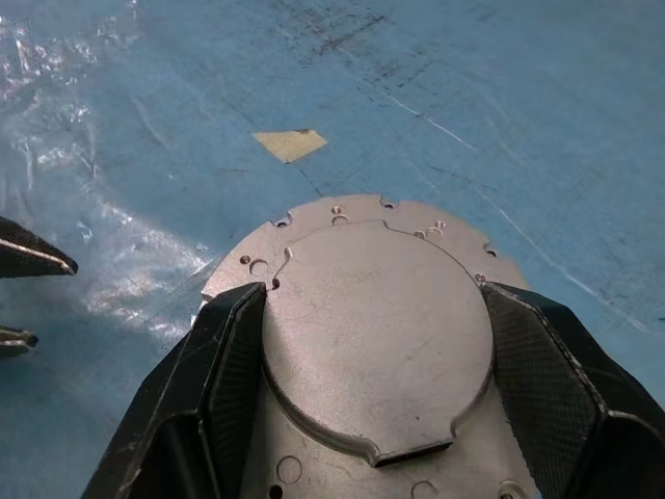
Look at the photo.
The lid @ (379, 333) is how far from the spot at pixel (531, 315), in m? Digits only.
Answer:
0.031
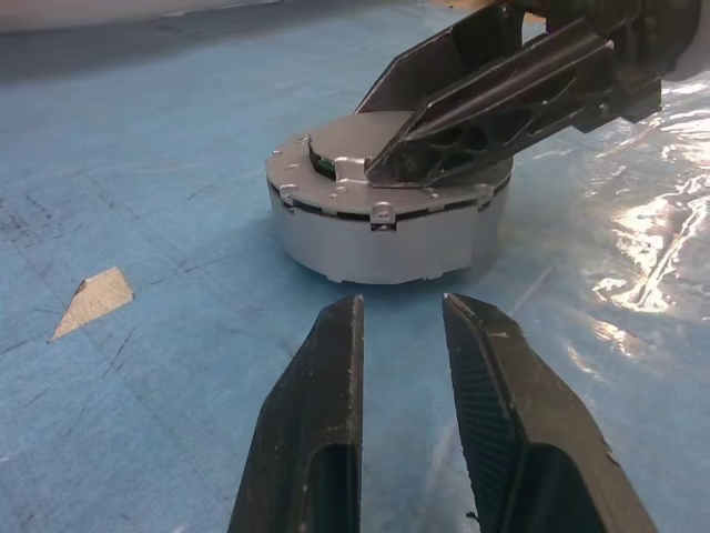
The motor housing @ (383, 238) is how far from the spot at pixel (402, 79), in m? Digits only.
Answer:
0.077
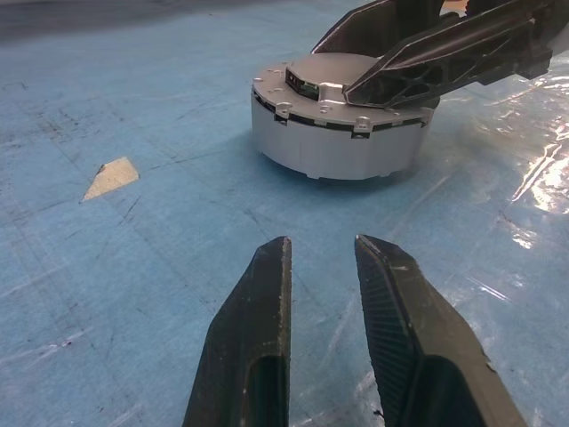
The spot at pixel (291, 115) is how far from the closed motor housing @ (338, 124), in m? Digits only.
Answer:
0.021
